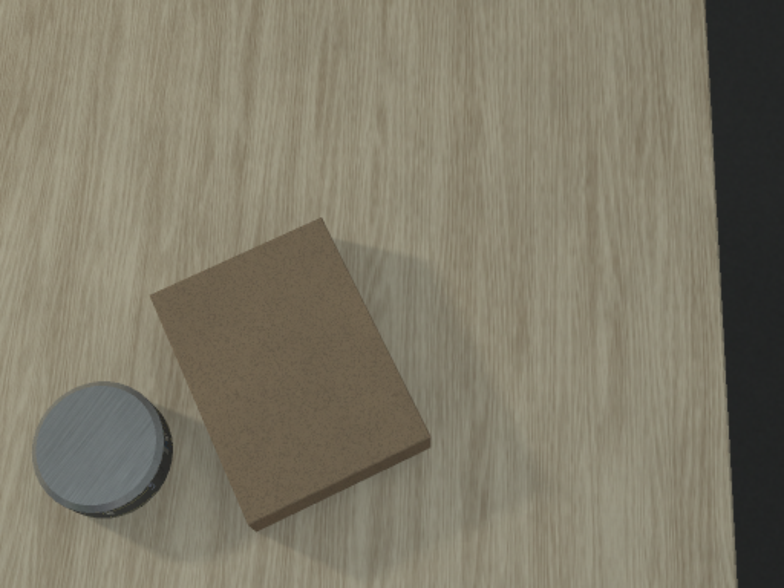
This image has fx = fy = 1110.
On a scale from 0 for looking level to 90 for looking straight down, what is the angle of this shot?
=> 71 degrees
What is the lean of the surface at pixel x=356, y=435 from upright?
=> 90 degrees
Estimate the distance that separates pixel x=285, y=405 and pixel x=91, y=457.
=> 13 centimeters
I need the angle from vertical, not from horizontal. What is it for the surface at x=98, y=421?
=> 90 degrees
